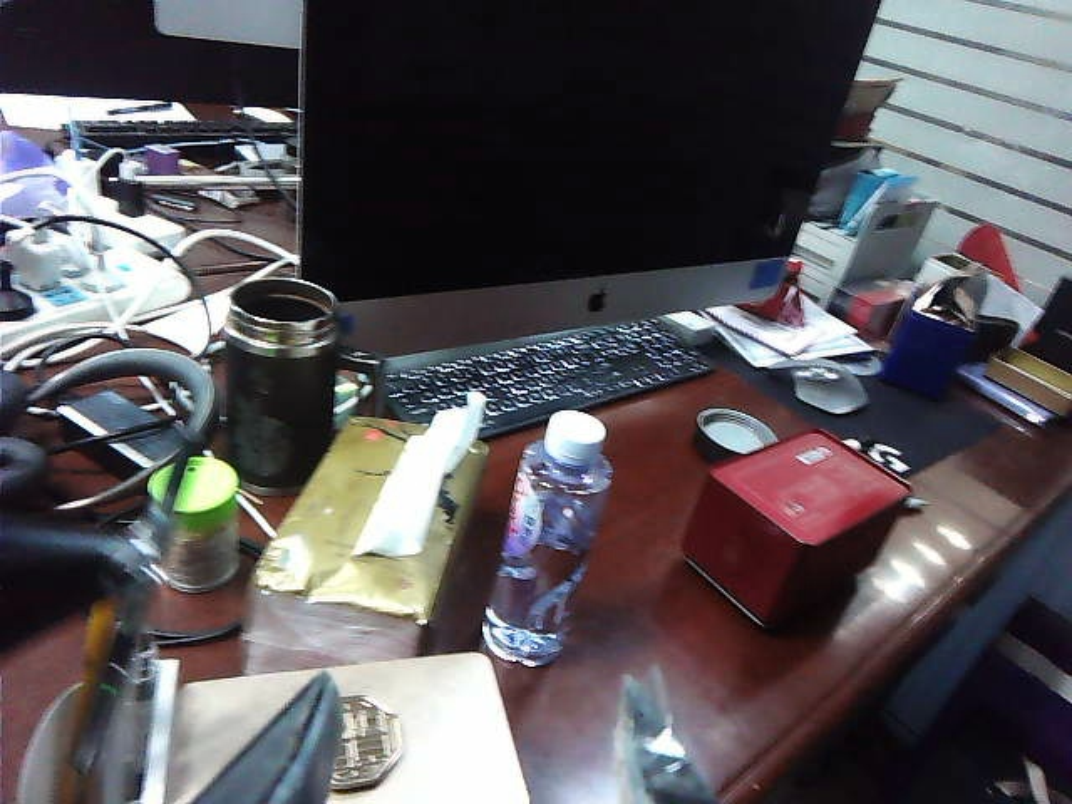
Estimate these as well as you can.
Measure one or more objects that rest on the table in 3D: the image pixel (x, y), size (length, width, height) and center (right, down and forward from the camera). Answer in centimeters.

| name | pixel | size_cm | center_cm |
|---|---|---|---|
| clear plastic water bottle | [563, 479] | [5.6, 3.6, 18.3] | [0.5, 9.7, 48.4] |

